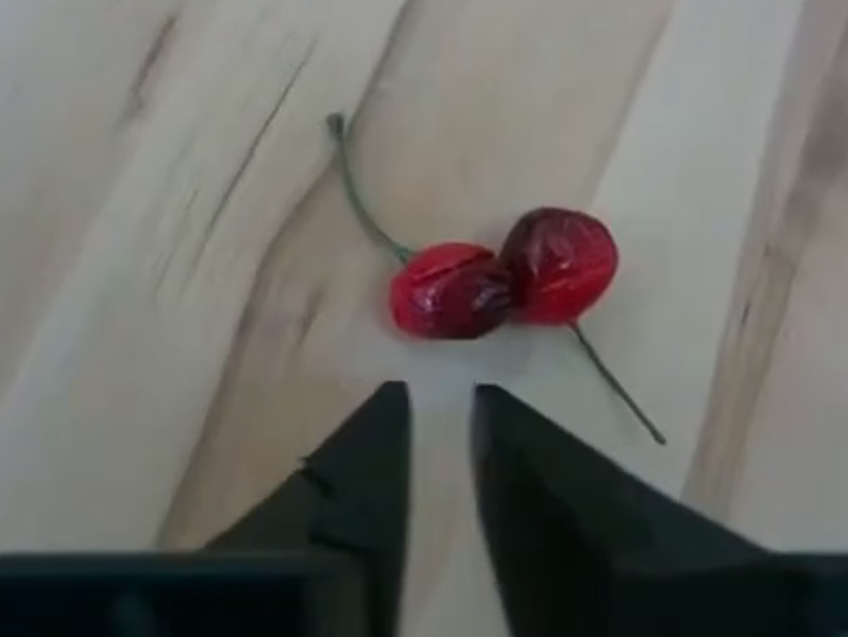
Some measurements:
Question: the small red berry at pixel 451,284, width
1. 0.7 centimeters
2. 2.2 centimeters
3. 0.4 centimeters
4. 1.2 centimeters
Answer: 2

Question: Find the distance between the stem at pixel 574,326 and the camera.
1. 8.1 centimeters
2. 14.3 centimeters
Answer: 2

Question: How far apart are the stem at pixel 574,326 and the small red berry at pixel 451,284 in real space, point to point?
1. 2.0 centimeters
2. 3.6 centimeters
3. 1.1 centimeters
Answer: 2

